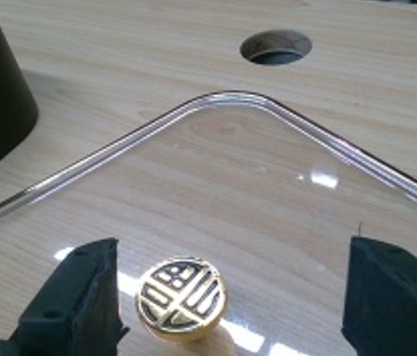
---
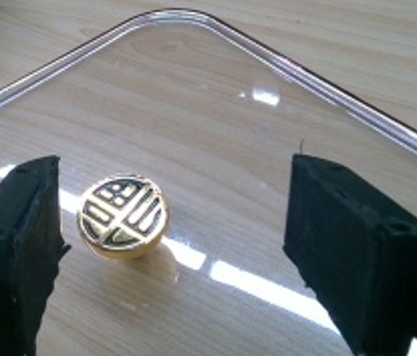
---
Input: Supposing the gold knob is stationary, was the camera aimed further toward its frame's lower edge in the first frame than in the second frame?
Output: No
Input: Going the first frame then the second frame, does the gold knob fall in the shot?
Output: No
